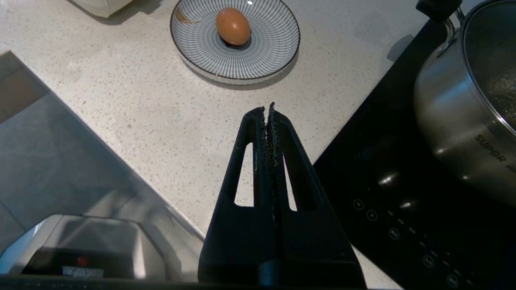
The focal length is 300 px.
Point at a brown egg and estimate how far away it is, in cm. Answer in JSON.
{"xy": [233, 29], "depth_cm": 39.8}
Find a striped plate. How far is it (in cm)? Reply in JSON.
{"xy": [244, 65], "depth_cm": 41.0}
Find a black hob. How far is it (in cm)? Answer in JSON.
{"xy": [443, 237], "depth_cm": 33.0}
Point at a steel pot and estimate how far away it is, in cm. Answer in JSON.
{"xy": [472, 88], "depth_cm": 29.1}
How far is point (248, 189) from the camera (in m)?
0.35
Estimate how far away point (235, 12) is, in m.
0.40
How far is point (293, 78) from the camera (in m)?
0.42
